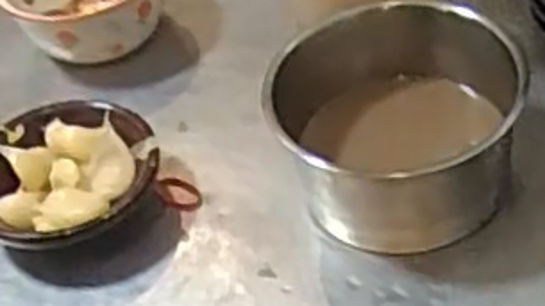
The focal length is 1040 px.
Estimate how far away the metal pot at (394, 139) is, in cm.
64.6
